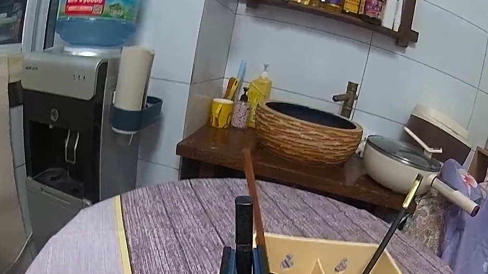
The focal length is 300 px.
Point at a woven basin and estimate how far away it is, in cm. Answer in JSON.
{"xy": [297, 132], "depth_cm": 85.1}
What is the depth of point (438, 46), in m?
0.998
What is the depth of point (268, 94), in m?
1.201
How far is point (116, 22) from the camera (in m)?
0.680
